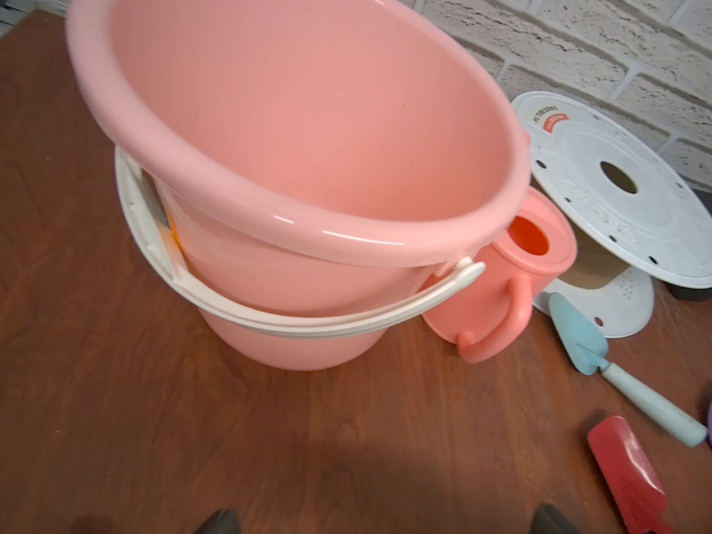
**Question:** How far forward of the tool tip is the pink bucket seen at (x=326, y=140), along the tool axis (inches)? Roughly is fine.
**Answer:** 10

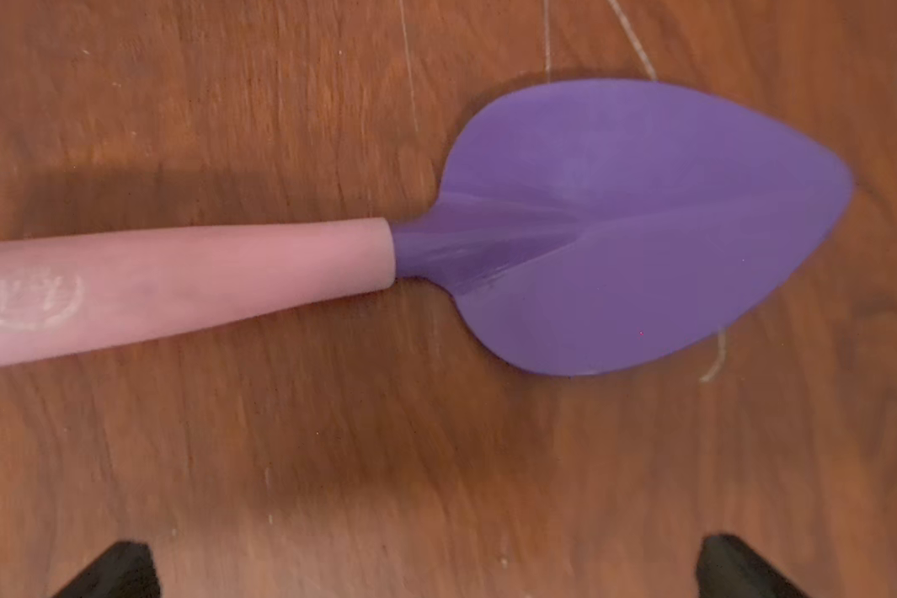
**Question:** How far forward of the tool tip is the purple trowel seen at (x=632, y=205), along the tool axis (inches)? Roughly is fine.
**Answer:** 3

